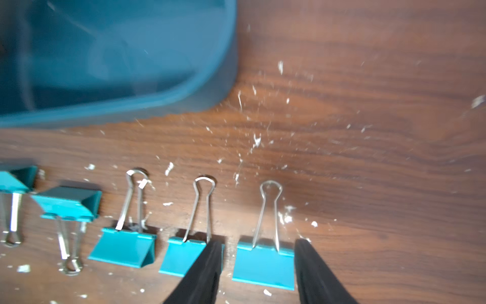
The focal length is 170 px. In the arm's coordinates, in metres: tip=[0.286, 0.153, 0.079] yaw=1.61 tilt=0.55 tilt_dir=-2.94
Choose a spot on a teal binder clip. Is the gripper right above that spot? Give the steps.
Teal binder clip: pixel (66, 204)
Spot straight below the gripper: (255, 216)
Error right in the image ≈ -0.180 m
Error up in the image ≈ 0.010 m
Image right, in the arm's axes = (cos(yaw), sin(yaw)) = (cos(1.61), sin(1.61)) = (-0.039, 0.999)
Image up, in the arm's axes = (-sin(yaw), cos(yaw)) = (-0.999, -0.039)
Move = error right × image right + error up × image up = -0.180 × (-0.039, 0.999) + 0.010 × (-0.999, -0.039) = (-0.003, -0.180) m
Target = tip + move = (0.286, 0.153) + (-0.003, -0.180) = (0.283, -0.027) m
Distance to move = √((-0.003)² + (-0.180)²) = 0.180 m
Lined up (within 0.02 m)? 0.180 ≥ 0.02, so no
